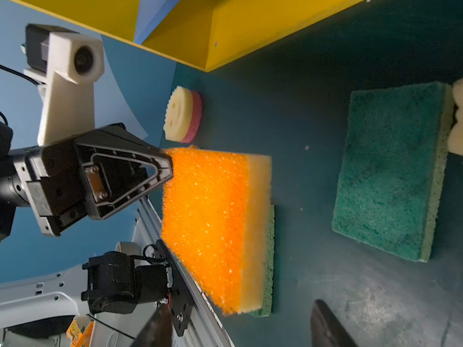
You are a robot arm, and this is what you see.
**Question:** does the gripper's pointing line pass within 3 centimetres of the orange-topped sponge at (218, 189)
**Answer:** Yes

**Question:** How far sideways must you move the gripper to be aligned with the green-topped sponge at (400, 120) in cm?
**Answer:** 12.3 centimetres right

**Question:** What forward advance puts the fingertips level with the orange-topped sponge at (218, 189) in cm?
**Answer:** About 5.3 centimetres

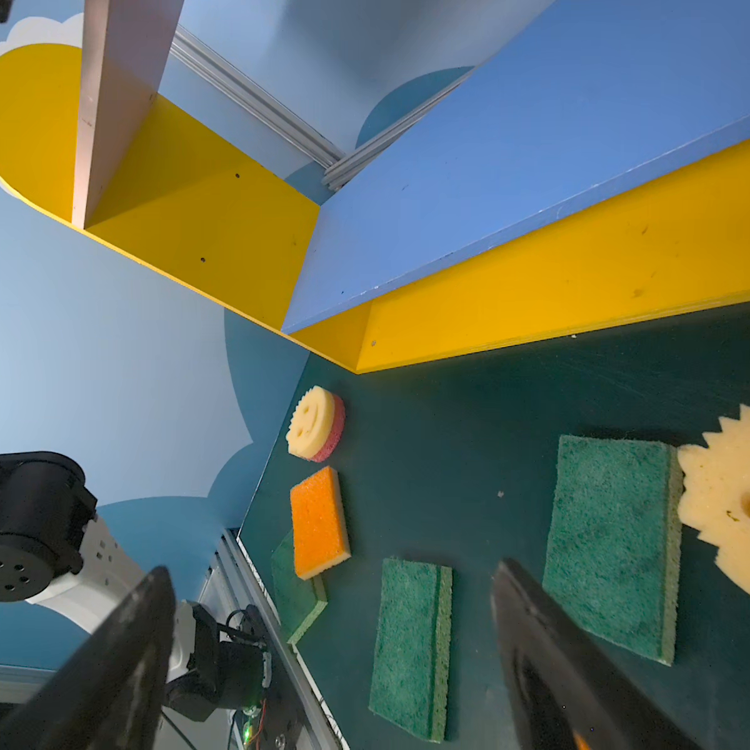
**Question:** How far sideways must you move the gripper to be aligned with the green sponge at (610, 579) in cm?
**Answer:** 17.7 centimetres right

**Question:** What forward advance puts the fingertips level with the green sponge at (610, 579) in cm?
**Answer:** About 10.6 centimetres

